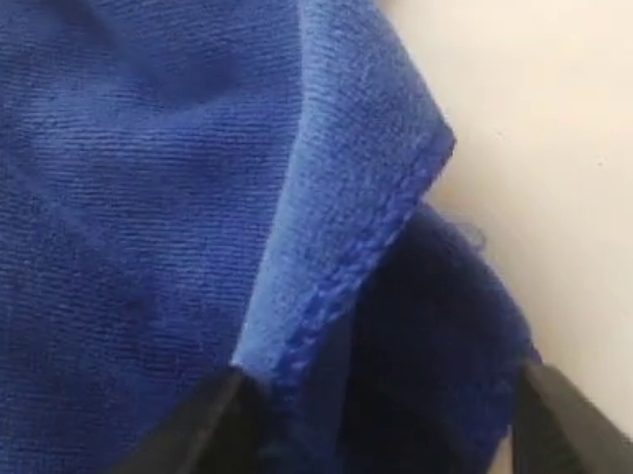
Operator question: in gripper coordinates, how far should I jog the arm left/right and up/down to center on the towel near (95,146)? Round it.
left 6 centimeters, then up 3 centimeters
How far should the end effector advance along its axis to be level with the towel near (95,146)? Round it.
~5 centimeters
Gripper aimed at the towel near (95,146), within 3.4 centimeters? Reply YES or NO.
NO
